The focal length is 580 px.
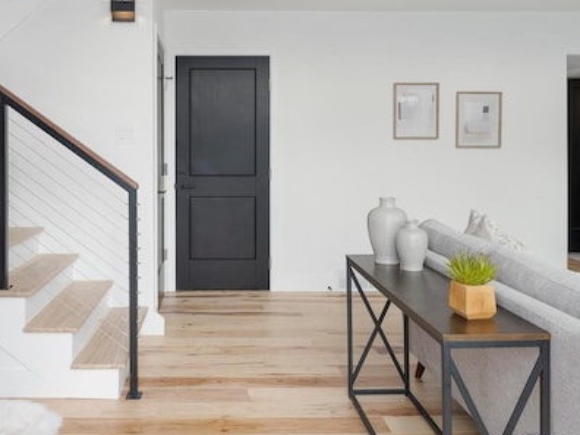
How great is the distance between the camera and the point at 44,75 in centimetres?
405

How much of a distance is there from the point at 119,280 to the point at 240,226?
5.16ft

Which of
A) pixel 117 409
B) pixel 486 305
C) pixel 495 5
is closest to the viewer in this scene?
pixel 486 305

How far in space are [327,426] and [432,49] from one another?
13.2ft

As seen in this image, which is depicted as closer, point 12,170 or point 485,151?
point 12,170

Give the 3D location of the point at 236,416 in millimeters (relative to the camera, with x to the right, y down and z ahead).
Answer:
(-265, 967, 2830)

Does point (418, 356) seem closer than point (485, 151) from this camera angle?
Yes

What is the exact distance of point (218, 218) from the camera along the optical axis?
5.43m

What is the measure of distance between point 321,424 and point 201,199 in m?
3.00

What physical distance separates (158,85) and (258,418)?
9.83ft

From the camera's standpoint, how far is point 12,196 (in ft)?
13.5

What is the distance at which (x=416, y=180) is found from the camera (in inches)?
225

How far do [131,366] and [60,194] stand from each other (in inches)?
67.7

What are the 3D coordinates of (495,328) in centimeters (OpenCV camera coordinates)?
(66, 36, 198)

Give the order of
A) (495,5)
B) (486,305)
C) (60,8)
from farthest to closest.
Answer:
(495,5) > (60,8) > (486,305)

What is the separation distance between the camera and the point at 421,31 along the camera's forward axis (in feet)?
18.3

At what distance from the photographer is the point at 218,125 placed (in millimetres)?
5373

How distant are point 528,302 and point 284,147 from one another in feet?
11.6

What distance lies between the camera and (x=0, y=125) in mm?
2867

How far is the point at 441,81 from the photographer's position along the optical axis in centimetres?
567

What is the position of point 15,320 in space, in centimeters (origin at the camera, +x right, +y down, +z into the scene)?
(-145, 55, 293)

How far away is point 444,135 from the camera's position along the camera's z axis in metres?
5.72
